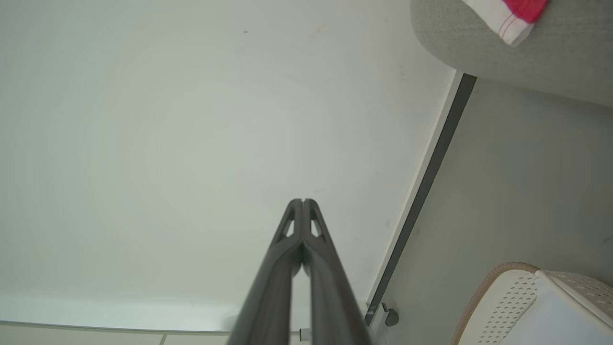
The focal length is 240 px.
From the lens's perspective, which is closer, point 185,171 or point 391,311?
point 185,171

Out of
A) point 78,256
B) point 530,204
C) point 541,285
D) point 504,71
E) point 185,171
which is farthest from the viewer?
point 78,256

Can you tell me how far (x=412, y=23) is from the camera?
1.097ft

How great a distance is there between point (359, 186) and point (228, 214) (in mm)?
440

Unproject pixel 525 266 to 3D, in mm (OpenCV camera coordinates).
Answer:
(317, 108, 319)

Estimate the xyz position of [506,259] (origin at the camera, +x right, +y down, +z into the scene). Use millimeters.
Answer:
(444, 151, 496)

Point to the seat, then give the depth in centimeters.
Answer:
(507,60), 21.2 centimeters

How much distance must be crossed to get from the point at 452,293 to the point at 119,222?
1061mm

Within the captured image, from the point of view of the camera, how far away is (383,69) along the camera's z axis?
0.570 m

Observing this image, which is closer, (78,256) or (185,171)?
(185,171)

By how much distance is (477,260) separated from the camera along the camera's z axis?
1.884 feet

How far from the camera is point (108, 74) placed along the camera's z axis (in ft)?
1.769

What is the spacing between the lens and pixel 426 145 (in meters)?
0.683

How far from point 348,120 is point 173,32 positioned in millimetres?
460

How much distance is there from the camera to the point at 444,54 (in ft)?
1.000

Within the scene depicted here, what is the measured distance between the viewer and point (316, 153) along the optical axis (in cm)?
67.9

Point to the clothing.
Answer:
(510,13)

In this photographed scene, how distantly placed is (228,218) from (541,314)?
2.609ft

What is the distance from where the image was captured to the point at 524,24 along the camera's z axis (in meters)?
0.157
